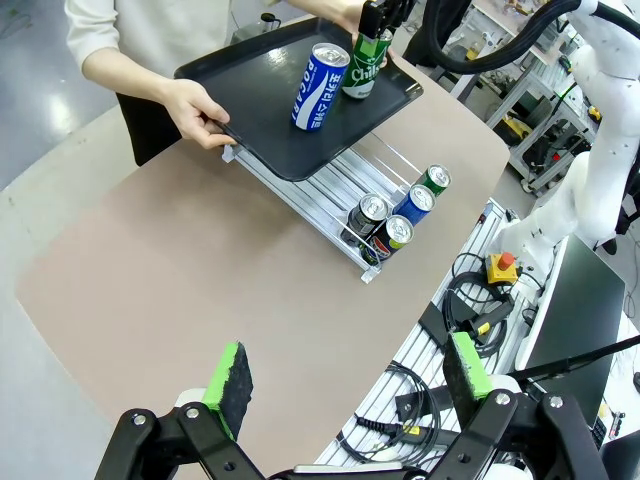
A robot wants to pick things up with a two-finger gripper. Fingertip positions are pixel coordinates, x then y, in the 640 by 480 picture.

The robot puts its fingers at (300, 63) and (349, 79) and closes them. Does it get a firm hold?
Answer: Yes

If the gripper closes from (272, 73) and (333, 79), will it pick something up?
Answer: No

